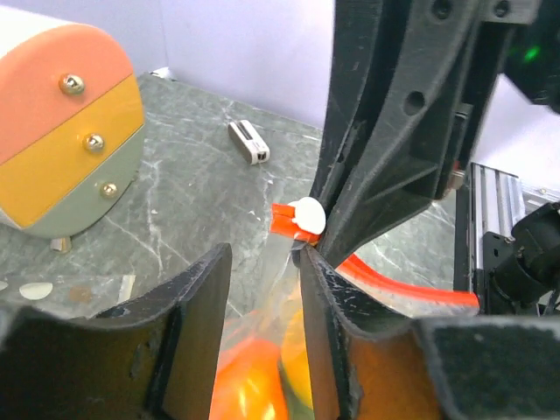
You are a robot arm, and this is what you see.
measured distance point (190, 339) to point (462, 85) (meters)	0.139
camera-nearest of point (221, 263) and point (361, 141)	point (221, 263)
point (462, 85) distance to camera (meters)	0.139
